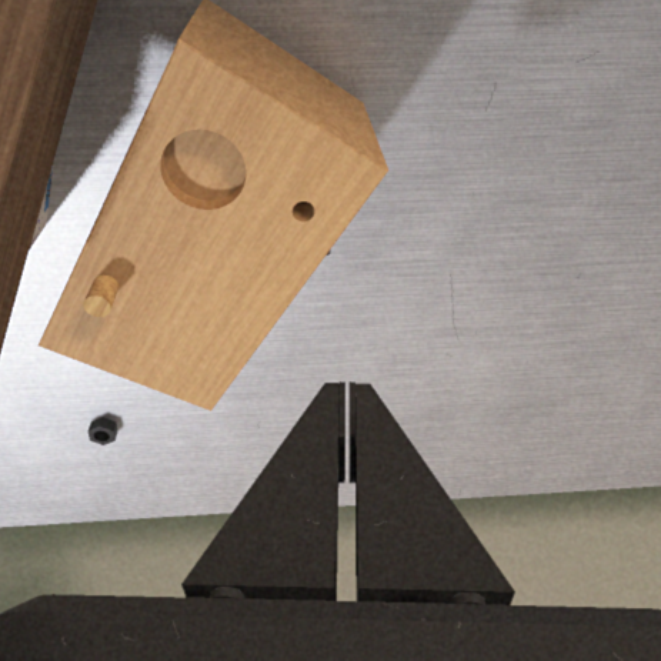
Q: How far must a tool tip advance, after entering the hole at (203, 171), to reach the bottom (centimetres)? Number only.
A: 0.6
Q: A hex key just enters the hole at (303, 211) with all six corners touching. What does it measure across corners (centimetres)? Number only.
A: 0.7
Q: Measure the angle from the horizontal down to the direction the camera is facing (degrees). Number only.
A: 51
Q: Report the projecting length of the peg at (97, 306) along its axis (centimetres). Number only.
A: 1.1
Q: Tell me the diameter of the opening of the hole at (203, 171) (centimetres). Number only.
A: 2.3
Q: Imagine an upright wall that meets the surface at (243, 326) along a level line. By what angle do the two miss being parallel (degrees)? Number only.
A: 90
